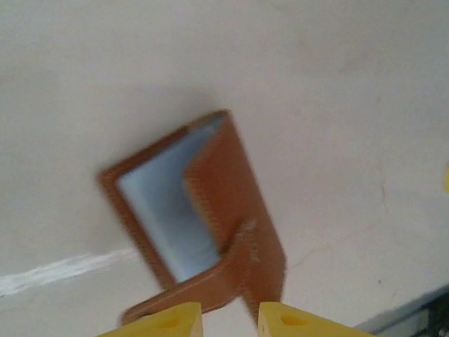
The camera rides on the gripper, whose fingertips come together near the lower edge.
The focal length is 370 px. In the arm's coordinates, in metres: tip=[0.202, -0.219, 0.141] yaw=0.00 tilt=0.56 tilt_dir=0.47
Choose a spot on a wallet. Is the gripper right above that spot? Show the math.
Wallet: at (183, 239)
Spot straight below the gripper: (119, 210)
Offset right in the image ≈ 0.033 m
Offset up in the image ≈ -0.021 m
Image right, in the arm's axes = (cos(yaw), sin(yaw)) = (cos(0.00), sin(0.00)) = (1.000, 0.000)
Image up, in the arm's axes = (-sin(yaw), cos(yaw)) = (0.000, 1.000)
Move = offset right × image right + offset up × image up = 0.033 × (1.000, 0.000) + (-0.021) × (0.000, 1.000) = (0.033, -0.021) m
Goal = tip + move = (0.202, -0.219) + (0.033, -0.021) = (0.235, -0.240) m
Distance to move = √(0.033² + (-0.021)²) = 0.039 m
Lined up (within 0.02 m)? 0.039 ≥ 0.02, so no
